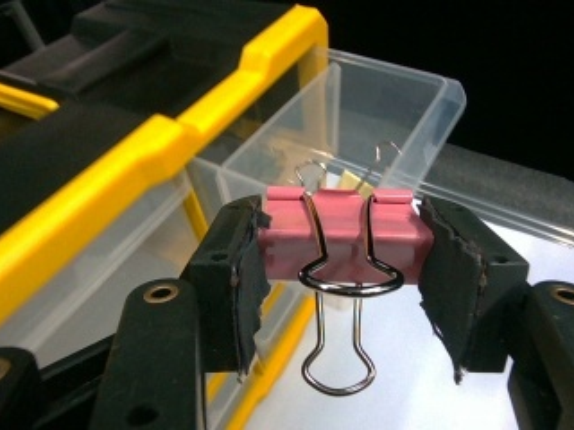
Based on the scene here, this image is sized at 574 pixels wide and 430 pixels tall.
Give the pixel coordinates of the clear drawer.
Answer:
(356, 99)

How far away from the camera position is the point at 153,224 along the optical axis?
16.9 cm

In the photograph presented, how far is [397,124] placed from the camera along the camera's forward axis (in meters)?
0.243

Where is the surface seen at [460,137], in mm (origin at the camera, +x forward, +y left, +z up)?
(1284, -584, 263)

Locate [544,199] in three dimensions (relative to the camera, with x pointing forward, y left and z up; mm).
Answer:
(1221, -837, 50)

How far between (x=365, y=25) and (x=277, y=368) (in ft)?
3.557

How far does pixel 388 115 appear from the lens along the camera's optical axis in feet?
0.795

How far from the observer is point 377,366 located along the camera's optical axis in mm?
394

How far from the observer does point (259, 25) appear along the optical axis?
21.9 centimetres

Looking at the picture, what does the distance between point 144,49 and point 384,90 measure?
5.41 inches

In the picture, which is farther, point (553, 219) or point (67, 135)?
point (553, 219)

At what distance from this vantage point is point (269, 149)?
0.675 feet

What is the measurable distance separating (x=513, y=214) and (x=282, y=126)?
1233 millimetres

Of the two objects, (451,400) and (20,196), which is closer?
(20,196)

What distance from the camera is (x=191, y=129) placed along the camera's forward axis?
167 millimetres

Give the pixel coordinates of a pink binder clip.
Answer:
[339, 235]

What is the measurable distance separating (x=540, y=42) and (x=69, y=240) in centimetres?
117.2

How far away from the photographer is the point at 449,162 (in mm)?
1329

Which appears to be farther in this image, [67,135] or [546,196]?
[546,196]
